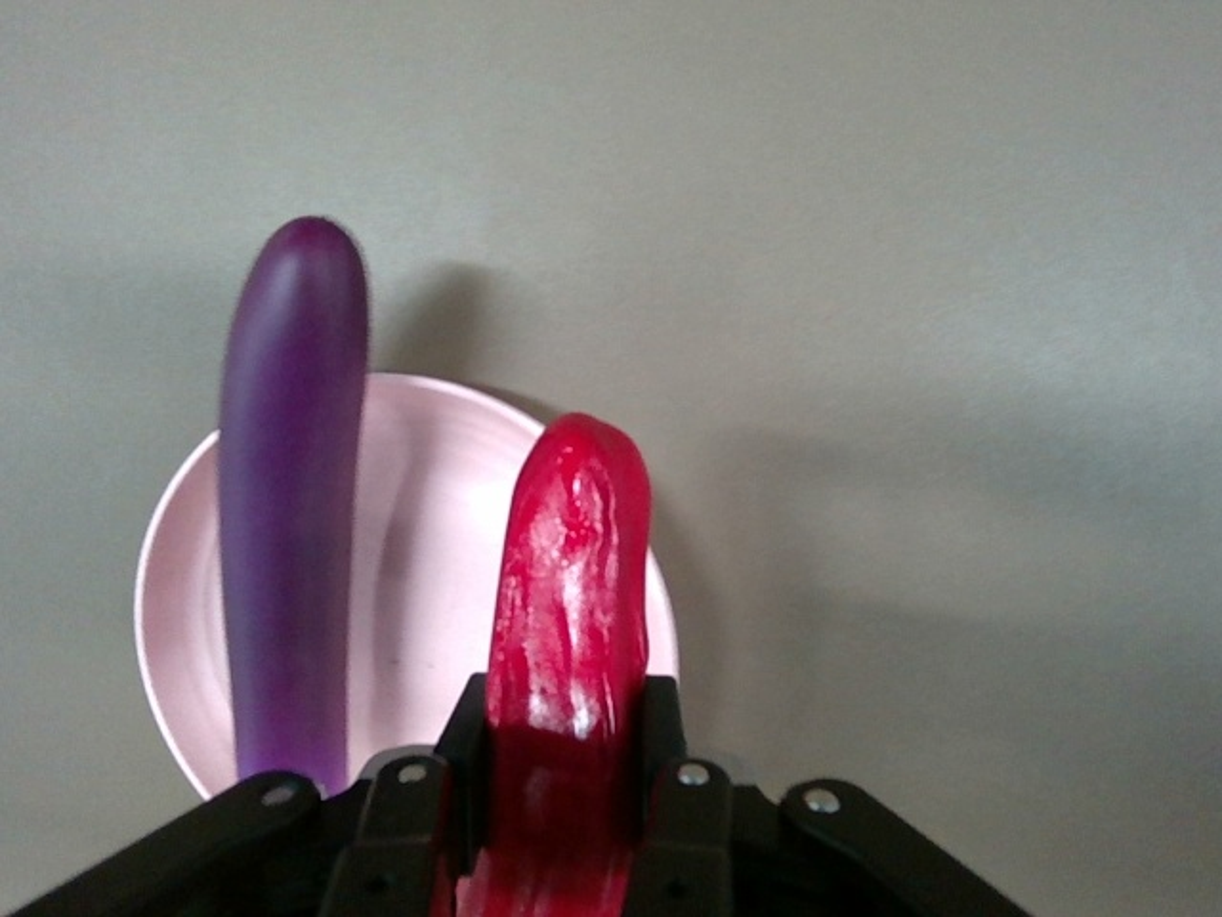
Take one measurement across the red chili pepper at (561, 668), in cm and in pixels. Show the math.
Actual size ≈ 3.0 cm
Edges: (489, 660), (644, 678)
Apparent size = √((644 − 489)² + (678 − 660)²) = 156 px
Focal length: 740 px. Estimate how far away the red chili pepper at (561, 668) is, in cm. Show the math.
Depth = focal length × actual size / apparent size = 740 × 3.0 / 156 = 14.2 cm
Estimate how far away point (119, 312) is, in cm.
27.8
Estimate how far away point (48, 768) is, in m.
0.32
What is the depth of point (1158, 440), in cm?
23.9
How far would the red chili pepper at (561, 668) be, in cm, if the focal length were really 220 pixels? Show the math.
Depth = focal length × actual size / apparent size = 220 × 3.0 / 156 = 4.2 cm
